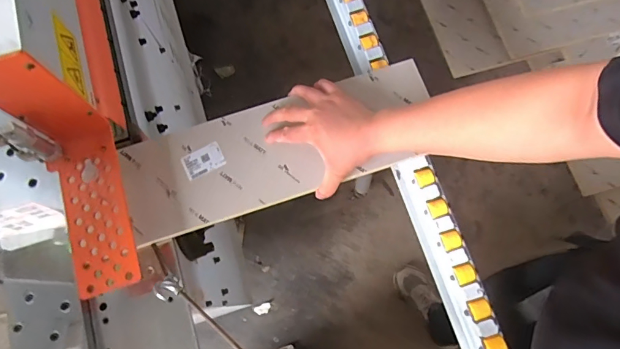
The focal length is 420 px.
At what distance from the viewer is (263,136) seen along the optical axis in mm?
640

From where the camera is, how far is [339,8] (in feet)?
2.496

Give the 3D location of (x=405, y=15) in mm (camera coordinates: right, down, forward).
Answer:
(426, -706, 1861)

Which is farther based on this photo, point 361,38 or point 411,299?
point 411,299

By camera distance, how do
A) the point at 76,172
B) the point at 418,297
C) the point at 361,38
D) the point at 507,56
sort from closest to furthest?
the point at 76,172, the point at 361,38, the point at 507,56, the point at 418,297

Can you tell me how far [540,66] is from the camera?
1245 millimetres

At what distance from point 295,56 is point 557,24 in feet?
3.263

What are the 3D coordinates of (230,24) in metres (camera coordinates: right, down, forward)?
(-0.331, -0.624, 1.745)

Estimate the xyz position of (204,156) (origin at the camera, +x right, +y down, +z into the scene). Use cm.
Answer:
(-15.9, -2.7, 62.9)

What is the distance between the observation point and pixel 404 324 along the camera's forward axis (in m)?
1.431

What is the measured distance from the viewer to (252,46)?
176.4 cm

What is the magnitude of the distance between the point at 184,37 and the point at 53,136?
1.193 meters

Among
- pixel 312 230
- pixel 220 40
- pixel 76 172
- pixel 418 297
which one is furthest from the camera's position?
pixel 220 40

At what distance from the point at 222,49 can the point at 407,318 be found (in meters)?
1.255

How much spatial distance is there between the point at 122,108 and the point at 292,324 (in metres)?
1.018

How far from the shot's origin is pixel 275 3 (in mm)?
1816

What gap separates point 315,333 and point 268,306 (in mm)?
185

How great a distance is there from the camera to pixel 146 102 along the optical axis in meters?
0.779

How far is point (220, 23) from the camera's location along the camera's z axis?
1743 mm

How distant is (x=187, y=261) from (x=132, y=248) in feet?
0.618

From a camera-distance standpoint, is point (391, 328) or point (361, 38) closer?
point (361, 38)

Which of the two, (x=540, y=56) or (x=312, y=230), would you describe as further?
(x=312, y=230)

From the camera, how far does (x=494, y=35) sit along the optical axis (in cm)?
124.2
